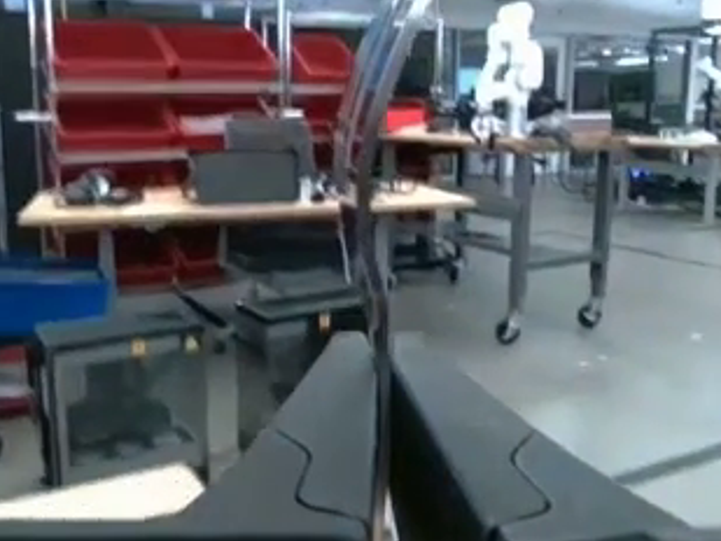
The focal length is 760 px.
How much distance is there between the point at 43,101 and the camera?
3.370 meters

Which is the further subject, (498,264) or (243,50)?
(498,264)

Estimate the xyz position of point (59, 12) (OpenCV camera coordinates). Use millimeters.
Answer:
(-1386, -1186, 3324)

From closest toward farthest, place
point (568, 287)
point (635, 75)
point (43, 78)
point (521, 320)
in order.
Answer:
1. point (43, 78)
2. point (521, 320)
3. point (568, 287)
4. point (635, 75)

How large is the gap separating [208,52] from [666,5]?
13.265 feet

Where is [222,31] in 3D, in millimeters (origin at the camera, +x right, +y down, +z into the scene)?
(-673, -1163, 3590)

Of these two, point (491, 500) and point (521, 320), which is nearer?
point (491, 500)

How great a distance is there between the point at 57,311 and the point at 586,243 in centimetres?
308.2

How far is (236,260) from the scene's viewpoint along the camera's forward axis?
3.427 meters

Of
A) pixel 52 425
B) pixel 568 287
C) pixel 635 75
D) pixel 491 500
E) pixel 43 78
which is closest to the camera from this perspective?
pixel 491 500

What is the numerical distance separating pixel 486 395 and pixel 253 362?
2.444m

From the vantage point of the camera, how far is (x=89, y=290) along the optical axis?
270.2 cm

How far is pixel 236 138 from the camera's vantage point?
3.203 metres

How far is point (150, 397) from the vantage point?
224.8 centimetres

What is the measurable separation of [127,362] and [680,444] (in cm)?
189.8

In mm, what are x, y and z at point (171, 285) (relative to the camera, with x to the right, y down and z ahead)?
(-900, 70, 3532)

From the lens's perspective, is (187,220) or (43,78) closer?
(187,220)

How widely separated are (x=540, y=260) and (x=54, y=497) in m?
3.370

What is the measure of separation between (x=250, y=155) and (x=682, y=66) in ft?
14.304

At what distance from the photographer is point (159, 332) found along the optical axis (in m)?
2.205

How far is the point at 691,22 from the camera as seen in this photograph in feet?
19.788

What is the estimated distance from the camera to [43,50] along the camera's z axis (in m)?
3.330

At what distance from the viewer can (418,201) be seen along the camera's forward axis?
311.1 centimetres
